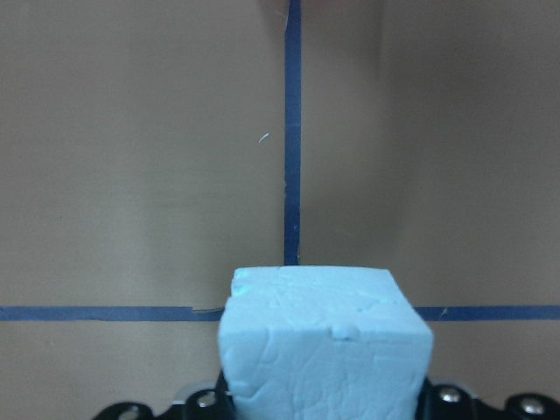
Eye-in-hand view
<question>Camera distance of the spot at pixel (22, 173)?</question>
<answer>9.9 in</answer>
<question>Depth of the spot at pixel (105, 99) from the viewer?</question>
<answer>9.6 in</answer>
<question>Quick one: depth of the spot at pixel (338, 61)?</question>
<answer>9.6 in</answer>
